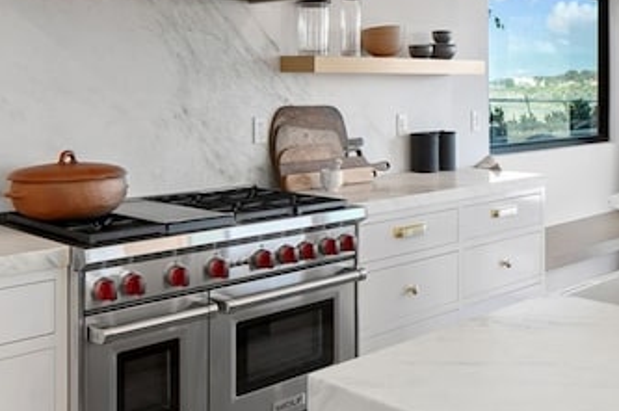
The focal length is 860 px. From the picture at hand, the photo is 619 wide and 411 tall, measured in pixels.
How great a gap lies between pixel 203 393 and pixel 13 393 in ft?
2.04

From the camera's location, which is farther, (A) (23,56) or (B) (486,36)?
(B) (486,36)

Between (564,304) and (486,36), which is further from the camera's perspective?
(486,36)

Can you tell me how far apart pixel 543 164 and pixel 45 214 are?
11.5 feet

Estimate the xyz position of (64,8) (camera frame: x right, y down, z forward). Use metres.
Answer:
(-0.86, -0.69, 2.97)

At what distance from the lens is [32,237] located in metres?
2.58

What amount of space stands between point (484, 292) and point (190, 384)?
1638mm

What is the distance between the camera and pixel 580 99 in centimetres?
576

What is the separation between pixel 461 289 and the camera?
3.74 metres

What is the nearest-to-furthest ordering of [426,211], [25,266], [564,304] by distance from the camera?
1. [564,304]
2. [25,266]
3. [426,211]

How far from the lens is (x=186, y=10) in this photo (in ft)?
10.9

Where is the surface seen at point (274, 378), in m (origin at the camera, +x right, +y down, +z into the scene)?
(-0.12, 0.60, 3.02)

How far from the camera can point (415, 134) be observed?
14.1ft

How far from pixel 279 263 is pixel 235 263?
203 millimetres

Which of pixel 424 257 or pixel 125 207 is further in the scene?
pixel 424 257

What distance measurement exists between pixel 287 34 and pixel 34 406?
194cm

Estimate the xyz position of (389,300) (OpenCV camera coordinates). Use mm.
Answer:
(316, 373, 3417)

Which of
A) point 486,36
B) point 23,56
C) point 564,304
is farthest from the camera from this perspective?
point 486,36

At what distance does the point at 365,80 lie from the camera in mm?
4106

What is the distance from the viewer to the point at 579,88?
226 inches

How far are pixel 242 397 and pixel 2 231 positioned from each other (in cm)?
95

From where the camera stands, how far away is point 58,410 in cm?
248

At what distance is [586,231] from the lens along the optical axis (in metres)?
5.26
